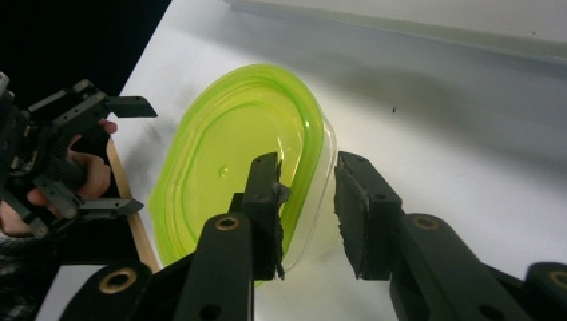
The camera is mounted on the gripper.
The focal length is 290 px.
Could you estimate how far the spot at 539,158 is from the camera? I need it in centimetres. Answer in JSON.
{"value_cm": 11.1}
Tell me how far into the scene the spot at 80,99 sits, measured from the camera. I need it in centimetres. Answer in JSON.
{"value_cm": 27.4}
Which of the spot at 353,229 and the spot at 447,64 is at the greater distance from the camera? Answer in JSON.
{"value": "spot at 447,64"}
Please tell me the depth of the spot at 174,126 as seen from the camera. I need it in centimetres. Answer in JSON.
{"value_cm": 30.6}
